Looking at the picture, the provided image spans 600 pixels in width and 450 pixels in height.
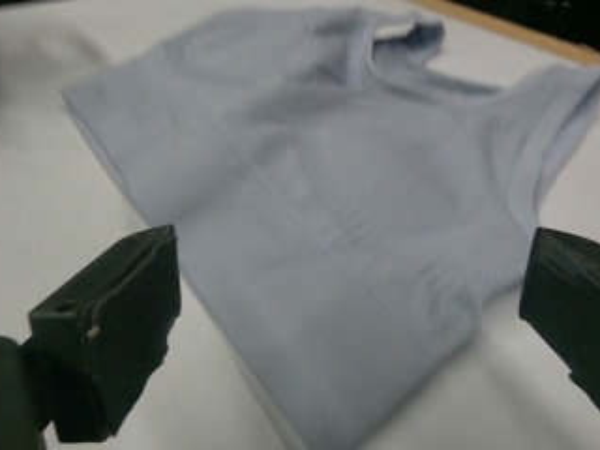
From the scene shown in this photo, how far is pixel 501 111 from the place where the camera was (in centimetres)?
27.7

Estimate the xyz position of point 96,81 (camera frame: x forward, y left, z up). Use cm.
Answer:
(31.2, 15.5, 10.9)

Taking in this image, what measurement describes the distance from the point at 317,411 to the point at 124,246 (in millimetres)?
96

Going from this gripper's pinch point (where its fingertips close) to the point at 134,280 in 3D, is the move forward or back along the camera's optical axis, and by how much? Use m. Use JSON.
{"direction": "back", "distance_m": 0.040}

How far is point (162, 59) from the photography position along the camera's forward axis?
0.301 meters

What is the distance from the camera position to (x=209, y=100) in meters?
0.251

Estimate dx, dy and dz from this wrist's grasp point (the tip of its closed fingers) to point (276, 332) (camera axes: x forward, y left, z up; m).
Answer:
(0.053, 0.021, -0.037)

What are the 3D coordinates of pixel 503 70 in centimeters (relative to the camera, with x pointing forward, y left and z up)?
(35.3, -17.9, 13.6)

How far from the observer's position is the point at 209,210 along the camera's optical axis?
0.661 ft

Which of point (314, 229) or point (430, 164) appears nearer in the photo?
point (314, 229)

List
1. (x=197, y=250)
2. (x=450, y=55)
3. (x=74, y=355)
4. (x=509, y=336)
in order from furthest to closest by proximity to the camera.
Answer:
(x=450, y=55), (x=197, y=250), (x=509, y=336), (x=74, y=355)

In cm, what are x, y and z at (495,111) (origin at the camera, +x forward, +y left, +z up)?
(27.7, -13.5, 7.8)

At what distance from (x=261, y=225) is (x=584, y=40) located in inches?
85.26

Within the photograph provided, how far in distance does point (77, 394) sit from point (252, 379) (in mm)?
101

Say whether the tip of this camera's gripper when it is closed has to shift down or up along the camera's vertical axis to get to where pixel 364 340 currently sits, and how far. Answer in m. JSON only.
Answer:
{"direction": "down", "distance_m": 0.039}

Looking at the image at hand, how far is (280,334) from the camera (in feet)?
0.537

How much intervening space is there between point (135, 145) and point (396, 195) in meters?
0.169

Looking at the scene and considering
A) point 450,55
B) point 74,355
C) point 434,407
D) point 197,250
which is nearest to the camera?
point 74,355

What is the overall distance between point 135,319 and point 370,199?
15.3 centimetres

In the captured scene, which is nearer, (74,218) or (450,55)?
(74,218)

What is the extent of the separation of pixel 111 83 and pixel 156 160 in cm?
10.9

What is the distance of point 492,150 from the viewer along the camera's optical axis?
0.244 m

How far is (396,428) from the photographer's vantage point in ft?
0.471

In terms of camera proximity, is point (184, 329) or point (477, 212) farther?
point (477, 212)

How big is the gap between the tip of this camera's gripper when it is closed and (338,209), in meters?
0.093

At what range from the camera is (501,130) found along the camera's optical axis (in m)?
0.262

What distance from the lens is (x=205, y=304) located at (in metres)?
0.180
